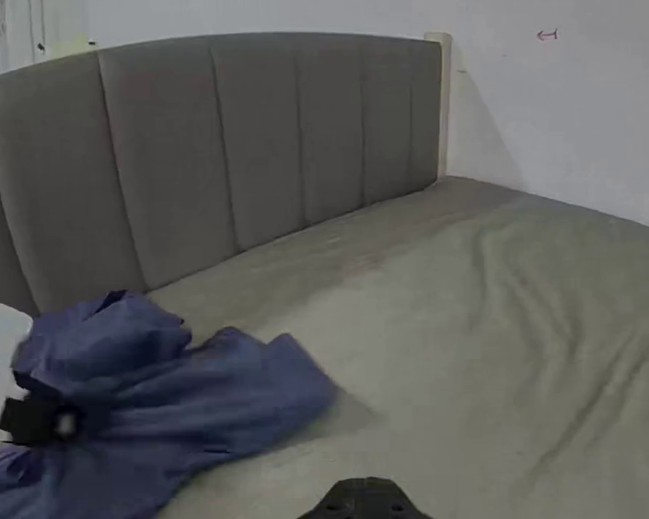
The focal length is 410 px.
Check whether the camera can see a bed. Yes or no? Yes.
